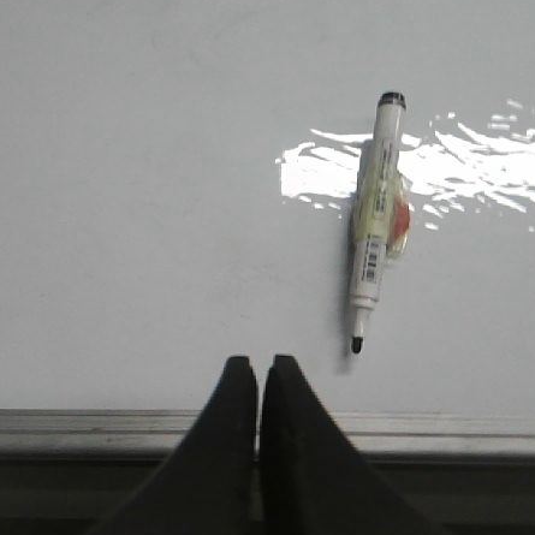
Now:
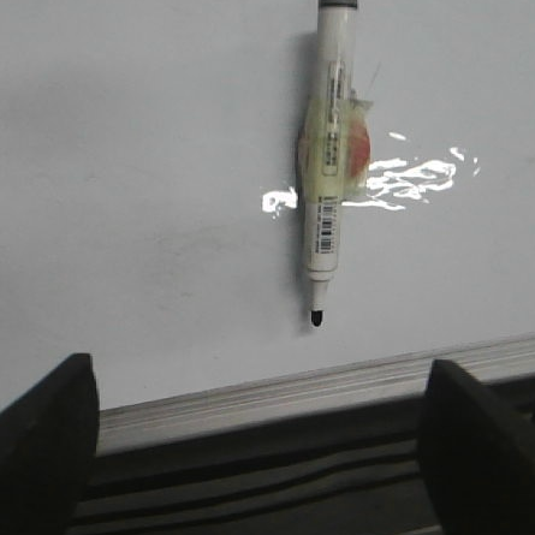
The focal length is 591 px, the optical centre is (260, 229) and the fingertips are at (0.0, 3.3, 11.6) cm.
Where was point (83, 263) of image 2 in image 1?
[168, 276]
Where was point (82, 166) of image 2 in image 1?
[183, 202]
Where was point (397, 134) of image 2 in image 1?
[431, 225]
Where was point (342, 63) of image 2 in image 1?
[392, 139]
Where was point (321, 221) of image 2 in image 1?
[368, 254]
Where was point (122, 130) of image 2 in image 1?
[217, 182]
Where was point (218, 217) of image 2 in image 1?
[281, 257]
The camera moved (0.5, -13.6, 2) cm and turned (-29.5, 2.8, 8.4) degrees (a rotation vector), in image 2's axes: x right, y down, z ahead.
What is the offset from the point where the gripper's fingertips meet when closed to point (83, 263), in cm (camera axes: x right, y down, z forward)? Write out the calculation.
Match in image 1: (168, 276)
Lens distortion: small
Corrected for the turn = (168, 276) rotated by (29.5, -2.8, -8.4) degrees = (112, -28)
Parallax in y = -28 - 263 = -291 px
Pixels from centre = -28 - 229 = -257 px
Depth = (focal length * move down - pixels from centre * move ahead) / parallax = (591 * (-13.6) - (-257) * 2) / (-291) = (-8037.6 - (-514)) / (-291) = -7523.6 / (-291) = 25.9 cm
Right of the camera = (x - centre x) * depth / focal length = (83 - 260) * 25.9 / 591 = -7.8 cm
Down from the camera = (y - centre y) * depth / focal length = (263 - 229) * 25.9 / 591 = 1.5 cm
From the fingertips = (right, down, depth) - fingertips = (-7.8, 1.5, 25.9) - (0.0, 3.3, 11.6) = (-7.8, -1.8, 14.3) cm
Between the fingers? no
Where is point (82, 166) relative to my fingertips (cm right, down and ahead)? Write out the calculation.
Match in image 1: (183, 202)
Lens distortion: small
Corrected for the turn = (183, 202) rotated by (29.5, -2.8, -8.4) degrees = (108, -125)
Parallax in y = -125 - 166 = -291 px
Pixels from centre = -125 - 229 = -354 px
Depth = (focal length * move down - pixels from centre * move ahead) / parallax = (591 * (-13.6) - (-354) * 2) / (-291) = (-8037.6 - (-708)) / (-291) = -7329.6 / (-291) = 25.2 cm
Right of the camera = (x - centre x) * depth / focal length = (82 - 260) * 25.2 / 591 = -7.6 cm
Down from the camera = (y - centre y) * depth / focal length = (166 - 229) * 25.2 / 591 = -2.7 cm
From the fingertips = (right, down, depth) - fingertips = (-7.6, -2.7, 25.2) - (0.0, 3.3, 11.6) = (-7.6, -6.0, 13.6) cm
Between the fingers? no
